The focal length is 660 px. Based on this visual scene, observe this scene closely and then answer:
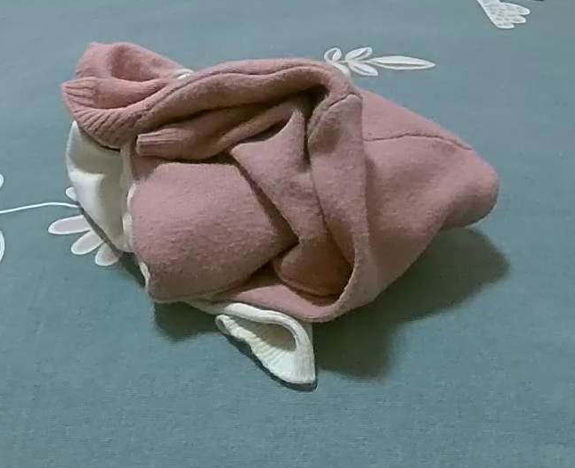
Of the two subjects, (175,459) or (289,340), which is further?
(289,340)

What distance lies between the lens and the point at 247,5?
0.863 m

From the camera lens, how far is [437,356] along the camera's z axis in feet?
1.240

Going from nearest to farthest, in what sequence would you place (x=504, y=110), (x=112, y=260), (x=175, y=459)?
(x=175, y=459) < (x=112, y=260) < (x=504, y=110)

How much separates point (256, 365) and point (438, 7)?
2.129ft

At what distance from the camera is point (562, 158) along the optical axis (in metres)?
0.542

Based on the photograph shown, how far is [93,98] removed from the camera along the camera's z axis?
42.8 centimetres

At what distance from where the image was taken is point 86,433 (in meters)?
0.342

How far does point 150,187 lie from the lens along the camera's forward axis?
0.396 metres

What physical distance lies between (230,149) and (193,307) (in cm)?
9.9

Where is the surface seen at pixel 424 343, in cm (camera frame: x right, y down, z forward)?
(8.1, 6.4, 38.6)

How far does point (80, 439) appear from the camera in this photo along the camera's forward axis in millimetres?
340

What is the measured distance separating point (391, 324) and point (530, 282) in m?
0.105

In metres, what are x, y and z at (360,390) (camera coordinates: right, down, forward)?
(0.041, 0.087, 0.361)

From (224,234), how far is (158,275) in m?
0.045

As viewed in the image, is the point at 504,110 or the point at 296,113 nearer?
the point at 296,113

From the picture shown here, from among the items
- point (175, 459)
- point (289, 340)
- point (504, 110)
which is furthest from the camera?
point (504, 110)

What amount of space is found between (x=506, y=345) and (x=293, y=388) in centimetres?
13.2

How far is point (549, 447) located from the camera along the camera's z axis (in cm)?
32.5

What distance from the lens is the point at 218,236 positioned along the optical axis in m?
0.376

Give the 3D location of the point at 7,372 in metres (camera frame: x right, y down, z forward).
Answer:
(-0.173, 0.080, 0.377)

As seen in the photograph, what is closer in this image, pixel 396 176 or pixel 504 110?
pixel 396 176

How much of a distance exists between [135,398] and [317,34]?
0.532 m
